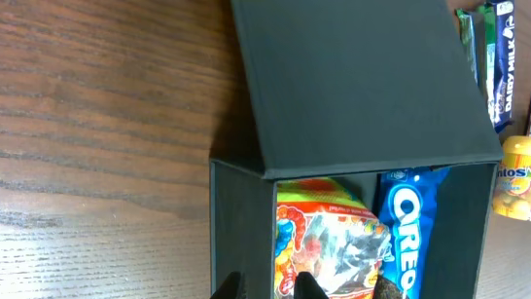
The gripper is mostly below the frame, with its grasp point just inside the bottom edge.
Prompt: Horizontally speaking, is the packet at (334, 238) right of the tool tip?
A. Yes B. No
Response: A.

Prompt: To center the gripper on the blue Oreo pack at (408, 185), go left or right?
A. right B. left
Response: A.

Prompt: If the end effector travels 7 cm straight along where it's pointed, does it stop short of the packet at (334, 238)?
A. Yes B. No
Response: A.

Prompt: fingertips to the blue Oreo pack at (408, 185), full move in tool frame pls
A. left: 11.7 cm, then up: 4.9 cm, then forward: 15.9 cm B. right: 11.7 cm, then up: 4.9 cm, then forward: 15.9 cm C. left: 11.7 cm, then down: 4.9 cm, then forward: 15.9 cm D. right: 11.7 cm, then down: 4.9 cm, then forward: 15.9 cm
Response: D.

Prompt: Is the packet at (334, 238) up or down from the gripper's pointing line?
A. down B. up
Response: A.

